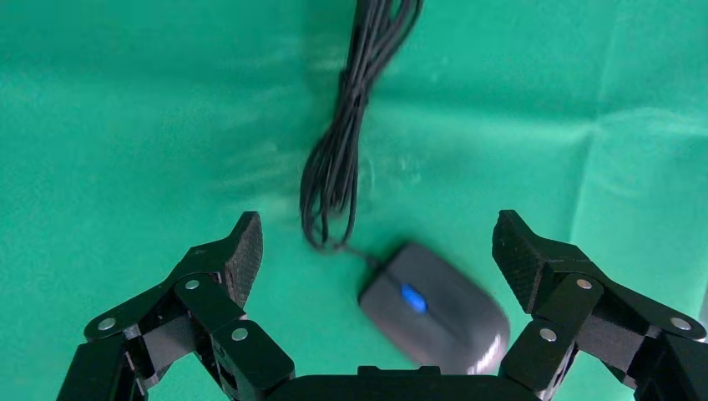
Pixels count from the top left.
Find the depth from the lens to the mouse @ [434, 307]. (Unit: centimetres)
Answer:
22 cm
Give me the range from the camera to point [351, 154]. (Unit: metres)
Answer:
0.20 m
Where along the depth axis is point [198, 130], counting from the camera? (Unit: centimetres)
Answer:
18 cm
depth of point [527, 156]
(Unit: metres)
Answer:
0.23 m
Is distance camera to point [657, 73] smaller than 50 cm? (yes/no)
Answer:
yes
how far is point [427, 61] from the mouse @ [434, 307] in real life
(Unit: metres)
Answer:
0.14 m
